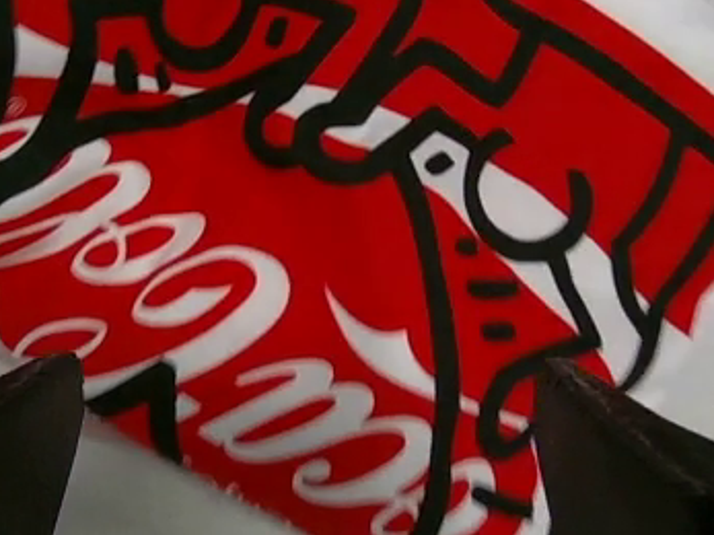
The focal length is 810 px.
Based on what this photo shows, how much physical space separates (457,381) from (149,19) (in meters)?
0.130

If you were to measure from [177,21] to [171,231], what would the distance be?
5.9cm

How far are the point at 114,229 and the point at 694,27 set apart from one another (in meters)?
0.185

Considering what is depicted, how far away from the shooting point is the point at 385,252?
0.223 meters

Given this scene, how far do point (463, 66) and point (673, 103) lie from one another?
0.068 meters

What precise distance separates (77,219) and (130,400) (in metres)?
0.052

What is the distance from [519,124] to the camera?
244 millimetres

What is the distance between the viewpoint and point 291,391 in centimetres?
21.7

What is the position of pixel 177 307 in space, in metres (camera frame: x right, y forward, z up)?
(-0.049, 0.221, -0.011)

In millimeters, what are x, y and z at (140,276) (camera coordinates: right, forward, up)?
(-60, 221, -3)

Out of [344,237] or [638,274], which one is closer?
[344,237]

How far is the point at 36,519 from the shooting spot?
126mm

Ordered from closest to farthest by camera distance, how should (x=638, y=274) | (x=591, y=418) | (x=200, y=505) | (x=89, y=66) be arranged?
(x=591, y=418), (x=89, y=66), (x=638, y=274), (x=200, y=505)

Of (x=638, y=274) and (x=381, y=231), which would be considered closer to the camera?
(x=381, y=231)

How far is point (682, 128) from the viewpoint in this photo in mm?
253

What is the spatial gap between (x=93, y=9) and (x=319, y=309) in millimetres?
100

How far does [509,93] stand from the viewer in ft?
0.800

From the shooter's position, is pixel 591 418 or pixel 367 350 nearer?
pixel 591 418

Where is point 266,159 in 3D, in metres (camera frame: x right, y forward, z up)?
(-0.026, 0.229, 0.030)

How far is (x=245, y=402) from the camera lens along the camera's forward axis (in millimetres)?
216

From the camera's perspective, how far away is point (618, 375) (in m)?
0.244

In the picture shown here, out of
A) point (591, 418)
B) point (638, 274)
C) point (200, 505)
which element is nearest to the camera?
point (591, 418)

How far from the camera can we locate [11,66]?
8.01 inches
